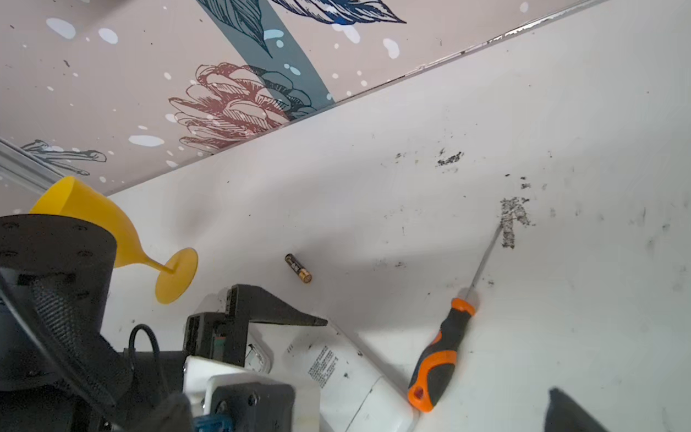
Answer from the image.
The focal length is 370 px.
Please give distance of the point at column 190, row 199 from the battery at column 299, row 268. Tell me briefly. -> About 29.3 centimetres, straight-line.
How far from the point at column 422, row 303 is the screwdriver at column 440, row 360? Tell me briefly. -> 5.8 centimetres
Say the depth of the point at column 512, row 119. Tell me briefly. -> Roughly 35.5 centimetres.
